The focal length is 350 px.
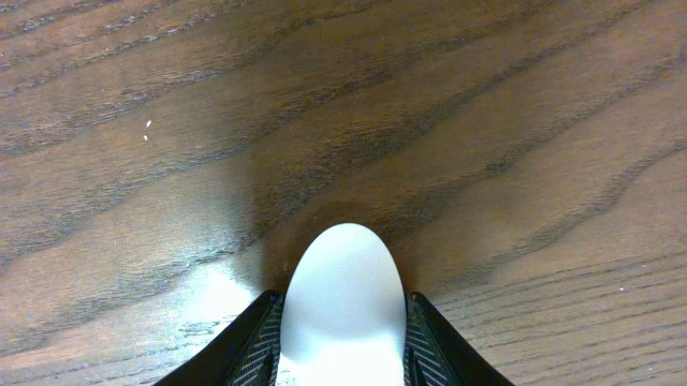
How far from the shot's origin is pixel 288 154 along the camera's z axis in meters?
0.087

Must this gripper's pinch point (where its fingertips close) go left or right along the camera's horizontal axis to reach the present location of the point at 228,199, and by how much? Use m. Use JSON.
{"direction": "left", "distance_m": 0.029}

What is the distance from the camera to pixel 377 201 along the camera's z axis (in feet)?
0.294

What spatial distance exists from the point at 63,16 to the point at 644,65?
0.136 m

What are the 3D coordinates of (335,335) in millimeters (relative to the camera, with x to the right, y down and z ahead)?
(-1, 36, 87)

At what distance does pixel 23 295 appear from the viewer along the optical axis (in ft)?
0.317

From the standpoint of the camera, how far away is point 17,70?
8.2 cm

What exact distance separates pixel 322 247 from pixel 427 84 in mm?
48

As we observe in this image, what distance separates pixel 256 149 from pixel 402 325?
0.189 feet

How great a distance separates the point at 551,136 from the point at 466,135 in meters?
0.021

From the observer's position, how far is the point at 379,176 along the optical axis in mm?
88

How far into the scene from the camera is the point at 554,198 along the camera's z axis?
0.293ft

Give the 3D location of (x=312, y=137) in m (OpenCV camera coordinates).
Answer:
(-0.007, -0.013, 0.086)

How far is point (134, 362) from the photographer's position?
0.102 metres

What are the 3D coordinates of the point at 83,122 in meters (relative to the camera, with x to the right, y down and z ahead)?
(-0.063, -0.017, 0.085)

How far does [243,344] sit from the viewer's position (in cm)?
6.3

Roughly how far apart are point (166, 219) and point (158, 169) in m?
0.013

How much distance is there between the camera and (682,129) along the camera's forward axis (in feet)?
0.278

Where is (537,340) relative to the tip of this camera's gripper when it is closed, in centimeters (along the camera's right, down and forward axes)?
(5.7, 0.8, 0.5)

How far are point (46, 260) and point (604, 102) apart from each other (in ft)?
0.492

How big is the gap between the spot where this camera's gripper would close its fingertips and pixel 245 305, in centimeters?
2.7
